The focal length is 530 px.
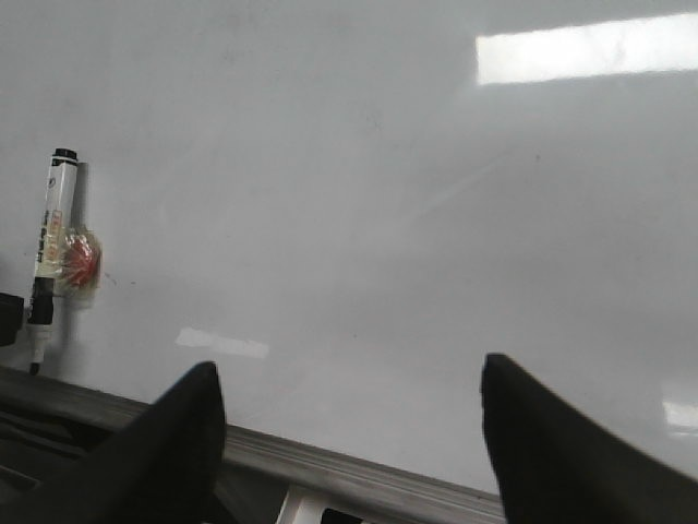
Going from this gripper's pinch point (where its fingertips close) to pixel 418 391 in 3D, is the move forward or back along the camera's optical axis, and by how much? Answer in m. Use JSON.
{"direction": "forward", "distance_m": 0.150}

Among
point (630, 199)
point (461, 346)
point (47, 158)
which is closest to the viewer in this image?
point (630, 199)

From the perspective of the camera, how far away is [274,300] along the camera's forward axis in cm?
29.6

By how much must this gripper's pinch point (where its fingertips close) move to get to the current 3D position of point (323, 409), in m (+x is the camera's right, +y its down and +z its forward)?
(-0.017, 0.053, 0.168)

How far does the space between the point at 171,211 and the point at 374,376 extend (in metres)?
0.16

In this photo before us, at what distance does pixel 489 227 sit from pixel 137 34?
25.6cm

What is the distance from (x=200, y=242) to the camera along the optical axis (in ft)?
1.03

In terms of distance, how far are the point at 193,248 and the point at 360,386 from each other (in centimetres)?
12.8

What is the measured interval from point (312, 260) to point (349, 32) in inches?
4.93

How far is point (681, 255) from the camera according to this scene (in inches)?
9.02

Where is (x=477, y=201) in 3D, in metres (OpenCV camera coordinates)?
(0.060, -0.024, 0.260)

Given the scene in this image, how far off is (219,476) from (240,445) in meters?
0.20

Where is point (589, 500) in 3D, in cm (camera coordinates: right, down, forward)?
(2.9, 3.1, 6.6)

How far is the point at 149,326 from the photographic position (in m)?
0.33

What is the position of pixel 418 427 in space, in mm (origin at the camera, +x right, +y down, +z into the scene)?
(32, 88, 267)

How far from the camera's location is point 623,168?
239 mm

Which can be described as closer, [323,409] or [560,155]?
[560,155]

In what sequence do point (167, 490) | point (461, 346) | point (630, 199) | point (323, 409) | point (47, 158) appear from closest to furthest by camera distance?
1. point (167, 490)
2. point (630, 199)
3. point (461, 346)
4. point (323, 409)
5. point (47, 158)

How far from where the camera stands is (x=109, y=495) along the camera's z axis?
6.7 cm

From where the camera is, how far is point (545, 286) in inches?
9.70

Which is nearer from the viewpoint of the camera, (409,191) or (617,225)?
(617,225)

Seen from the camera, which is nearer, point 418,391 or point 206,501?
point 206,501

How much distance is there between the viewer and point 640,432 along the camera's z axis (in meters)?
0.23

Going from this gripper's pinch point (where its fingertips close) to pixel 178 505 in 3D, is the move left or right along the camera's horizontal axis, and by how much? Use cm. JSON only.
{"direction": "left", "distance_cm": 2.8}

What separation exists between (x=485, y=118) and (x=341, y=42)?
0.09m

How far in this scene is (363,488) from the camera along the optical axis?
0.885 feet

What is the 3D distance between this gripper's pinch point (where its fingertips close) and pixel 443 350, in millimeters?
153
